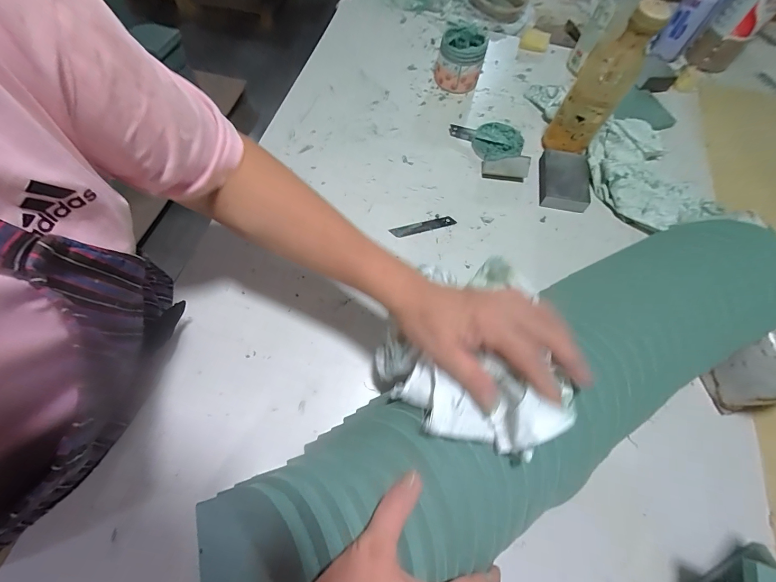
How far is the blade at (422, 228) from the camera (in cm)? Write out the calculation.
Edges: (391, 234), (453, 219)
Actual size: about 9.5 cm
Size in pixels = sqrt((453 - 391)^2 + (234 - 219)^2) = 64 px
Focal length: about 340 px
Depth = focal length * actual size / size in pixels = 340 * 9.5 / 64 = 50.5 cm
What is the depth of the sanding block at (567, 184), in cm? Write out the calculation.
Edges: (564, 151), (564, 210)
Actual size: about 9.5 cm
Size in pixels = 210 - 151 = 59 px
Depth = focal length * actual size / size in pixels = 340 * 9.5 / 59 = 54.7 cm
